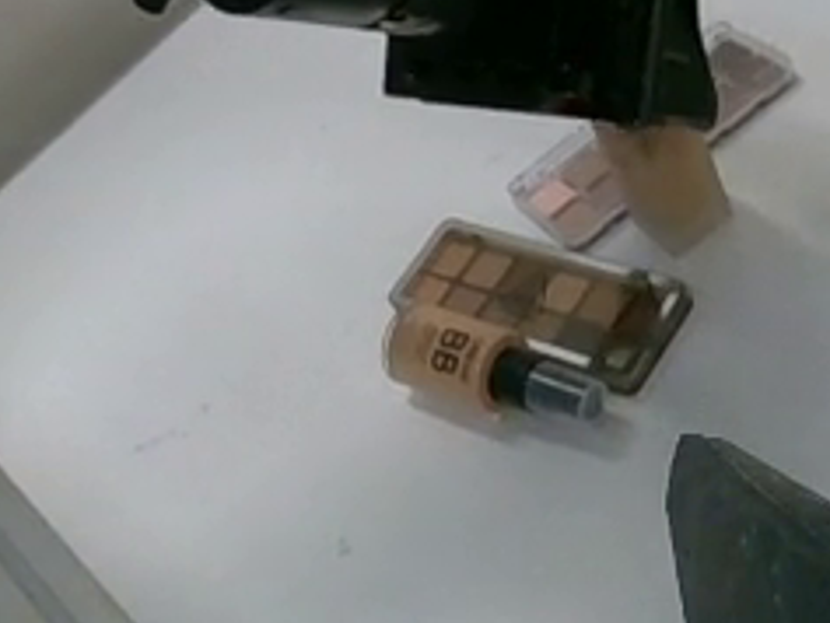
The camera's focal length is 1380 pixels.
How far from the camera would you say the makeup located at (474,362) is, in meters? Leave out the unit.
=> 0.545
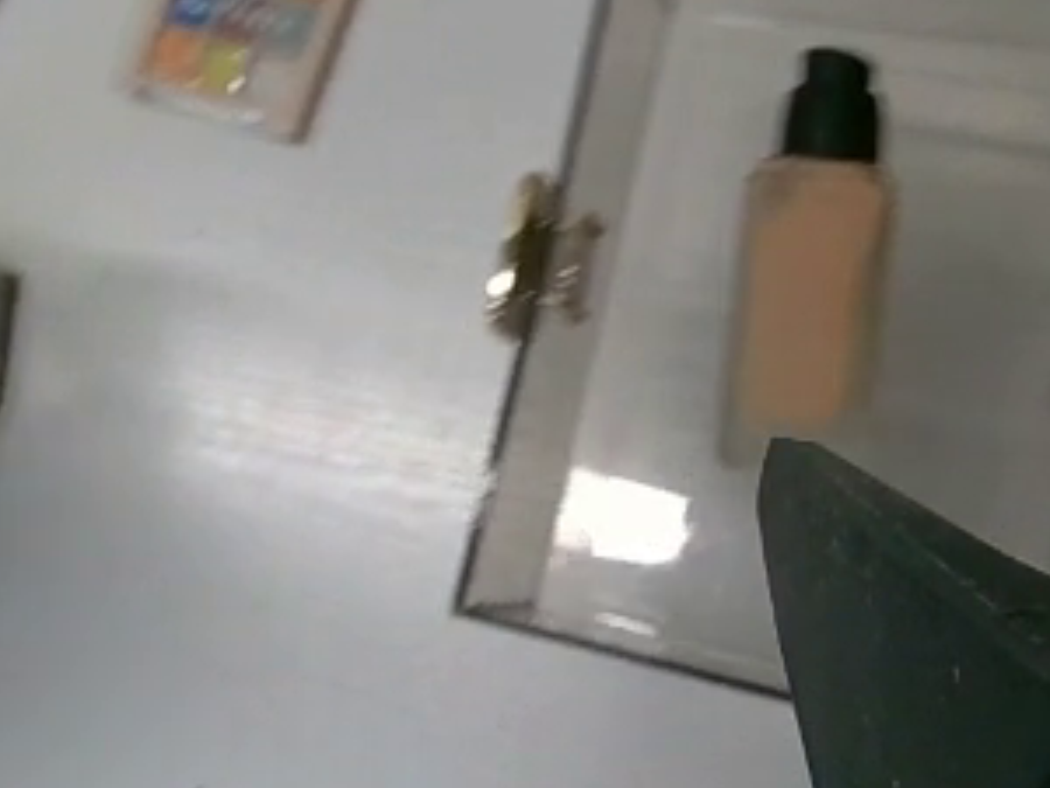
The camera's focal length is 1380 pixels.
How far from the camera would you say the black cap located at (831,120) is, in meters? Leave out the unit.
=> 0.311
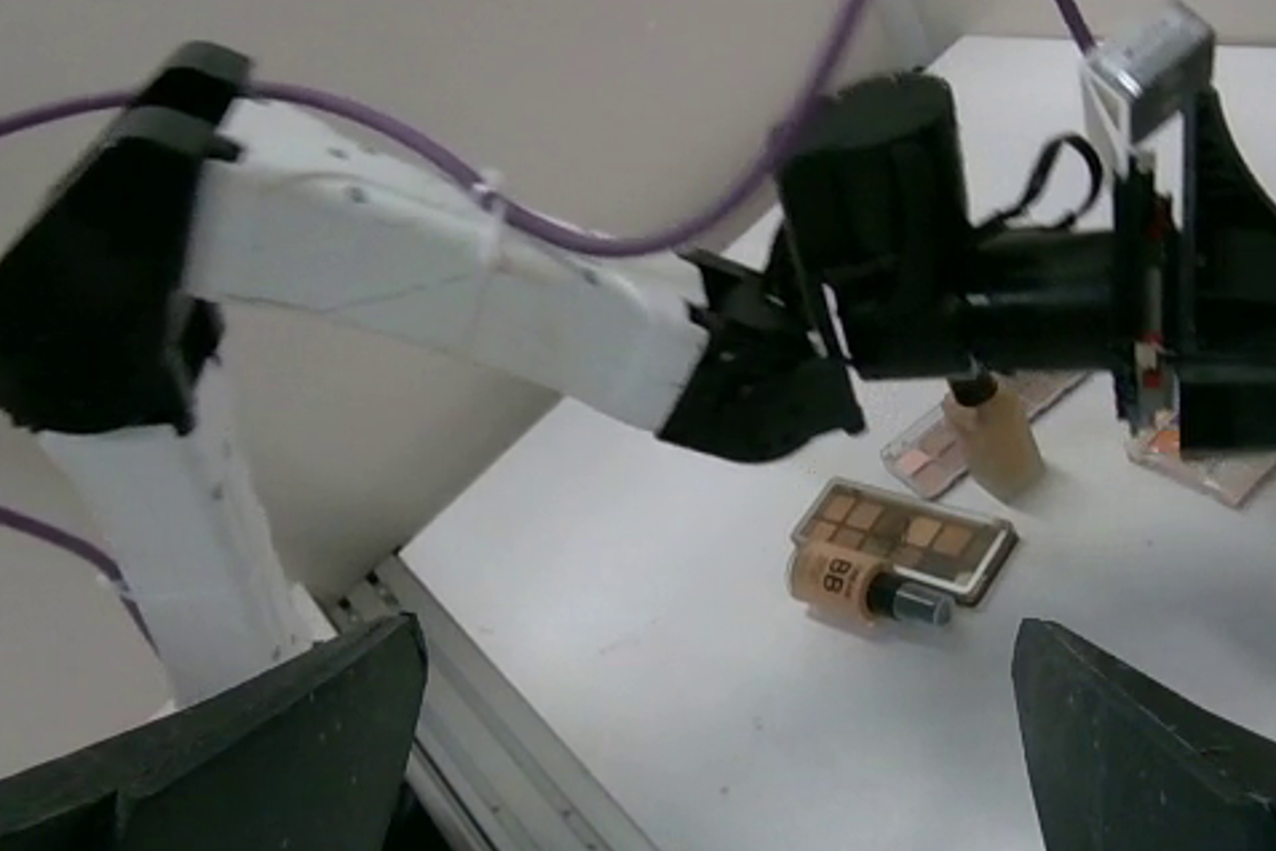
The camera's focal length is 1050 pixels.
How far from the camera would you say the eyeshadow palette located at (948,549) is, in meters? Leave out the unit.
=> 0.579
